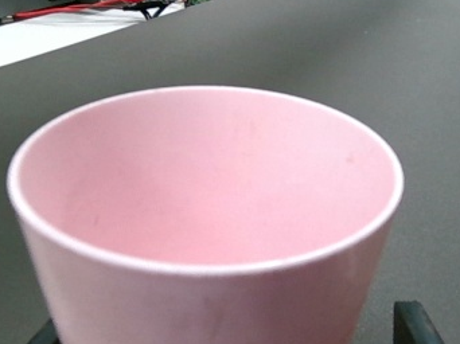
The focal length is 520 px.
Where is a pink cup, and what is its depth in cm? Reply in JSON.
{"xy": [206, 223], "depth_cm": 14.7}
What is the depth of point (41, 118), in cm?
30.9
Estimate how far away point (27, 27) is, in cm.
51.3
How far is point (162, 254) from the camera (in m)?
0.144
